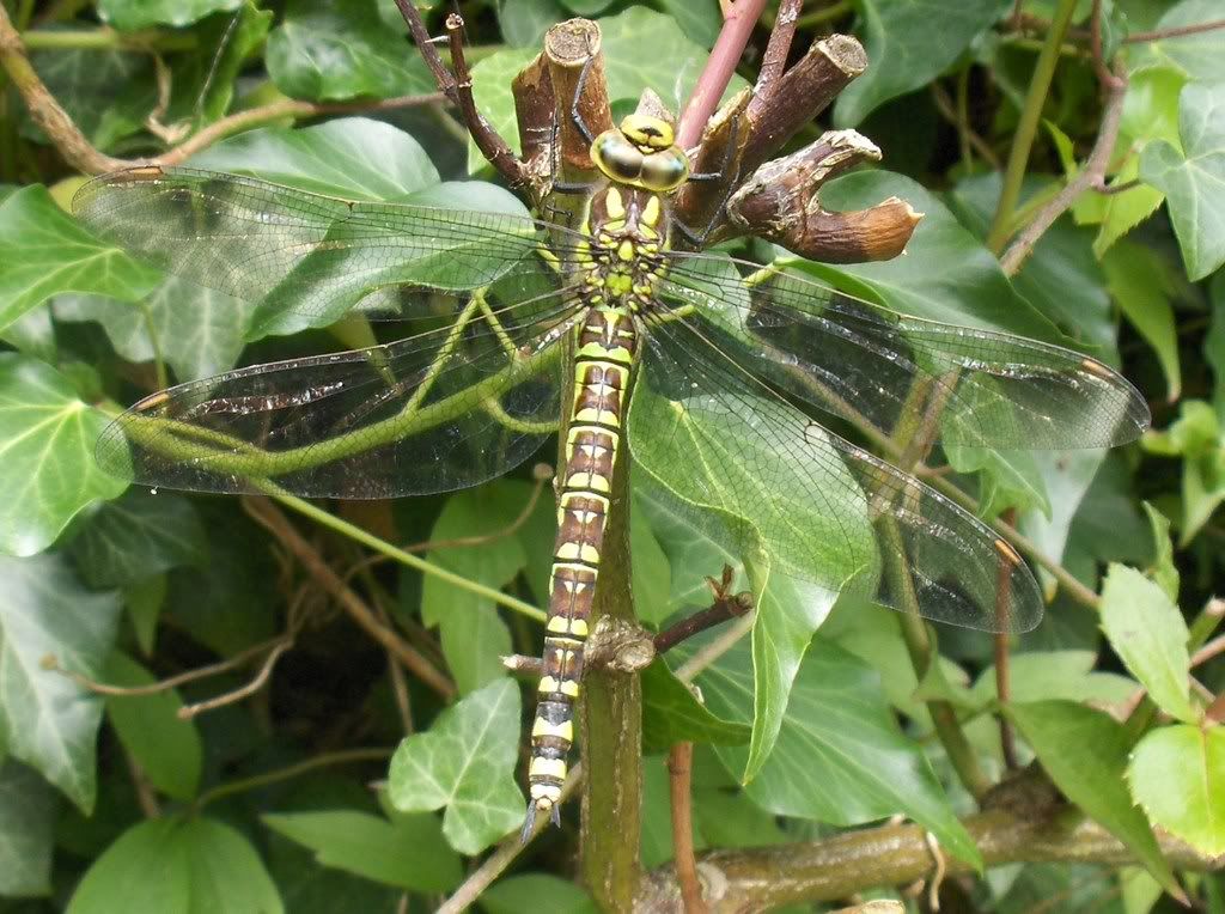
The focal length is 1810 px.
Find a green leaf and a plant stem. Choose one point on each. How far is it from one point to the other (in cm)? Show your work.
Green leaf: pixel (835, 749), depth ≈ 16.8 cm
Plant stem: pixel (404, 555), depth ≈ 17.7 cm
Difference across the image ≈ 4.5 cm
Depth difference = 17.7 - 16.8 = 0.9 cm
Distance = sqrt(difference across the image^2 + depth difference^2) = sqrt(4.5^2 + 0.9^2) = 4.6 cm
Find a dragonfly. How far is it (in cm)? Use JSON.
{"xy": [596, 387], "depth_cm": 16.5}
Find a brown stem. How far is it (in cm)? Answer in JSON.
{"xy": [346, 595], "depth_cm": 20.9}
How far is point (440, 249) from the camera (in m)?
0.160
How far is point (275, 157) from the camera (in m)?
0.169
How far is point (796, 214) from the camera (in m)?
0.135
